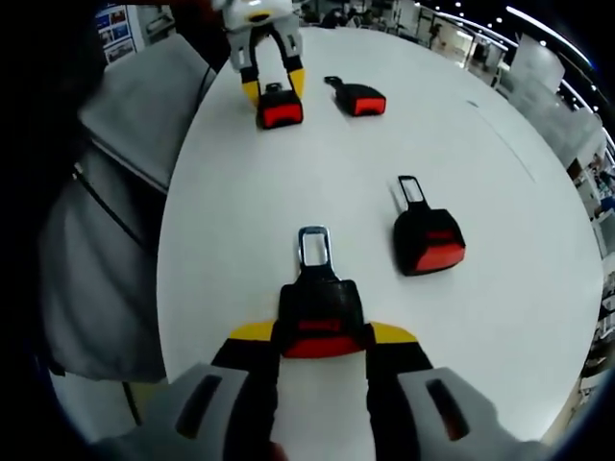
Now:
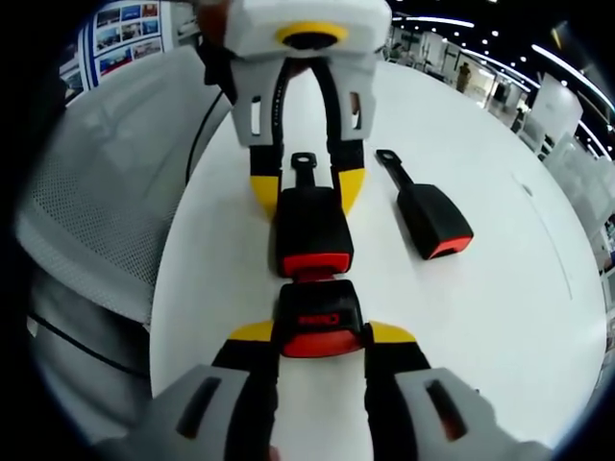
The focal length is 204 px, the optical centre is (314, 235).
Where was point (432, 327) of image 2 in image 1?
[365, 145]
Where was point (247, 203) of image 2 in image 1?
[238, 110]
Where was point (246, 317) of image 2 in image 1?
[240, 151]
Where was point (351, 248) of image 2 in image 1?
[298, 104]
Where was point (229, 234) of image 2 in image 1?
[228, 124]
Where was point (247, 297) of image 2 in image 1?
[240, 143]
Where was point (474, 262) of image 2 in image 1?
[400, 122]
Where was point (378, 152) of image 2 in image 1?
[325, 78]
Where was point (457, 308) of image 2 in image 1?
[386, 140]
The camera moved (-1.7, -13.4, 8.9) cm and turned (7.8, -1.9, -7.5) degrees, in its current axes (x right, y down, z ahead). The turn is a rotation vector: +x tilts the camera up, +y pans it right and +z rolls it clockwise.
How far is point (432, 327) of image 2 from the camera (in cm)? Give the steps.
Match in image 1: (365, 145)
Lens distortion: too large to triangulate
Depth: about 12.7 cm
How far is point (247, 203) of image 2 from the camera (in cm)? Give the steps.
Match in image 1: (238, 110)
Lens distortion: too large to triangulate
Depth: about 19.0 cm
